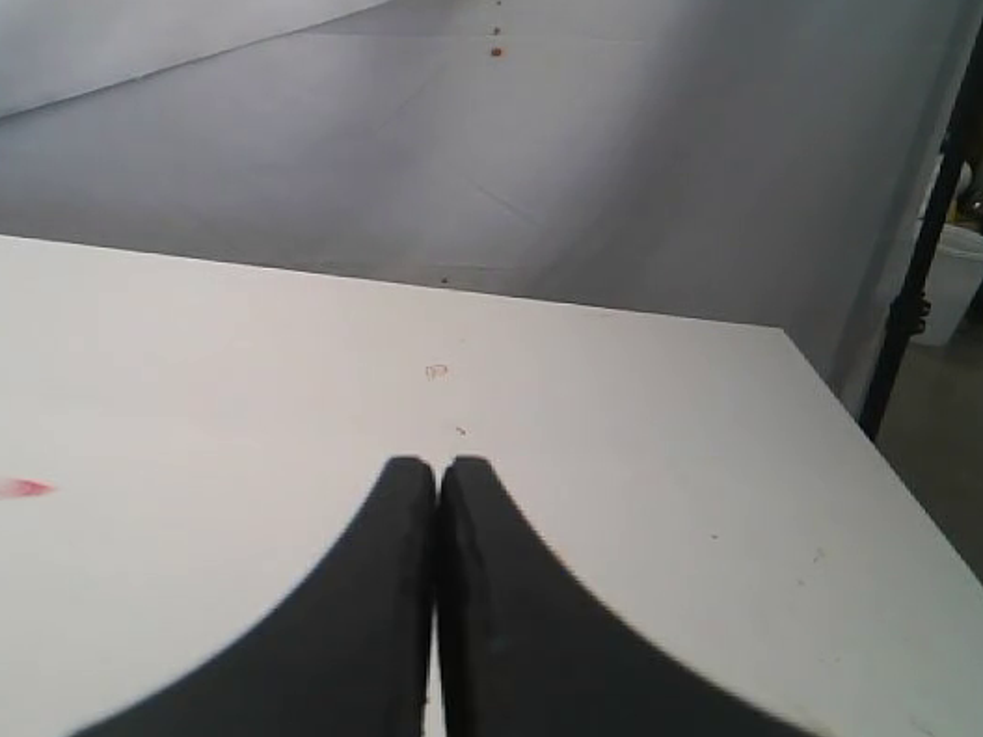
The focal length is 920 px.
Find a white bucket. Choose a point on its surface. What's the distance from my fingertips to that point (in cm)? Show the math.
Where the fingertips would meet: at (436, 573), depth ≈ 12.0 cm
White bucket: at (967, 254), depth ≈ 242.4 cm
Forward = object depth - fingertip depth = 242.4 - 12.0 = 230.4 cm
Right of the fingertips ≈ 141.9 cm
Down from the fingertips ≈ -19.5 cm
Total distance = sqrt(forward^2 + right^2 + down^2) = sqrt(230.4^2 + 141.9^2 + (-19.5)^2) = 271.3 cm
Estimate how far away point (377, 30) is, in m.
0.915
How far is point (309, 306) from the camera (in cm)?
66.6
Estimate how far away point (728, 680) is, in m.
0.397
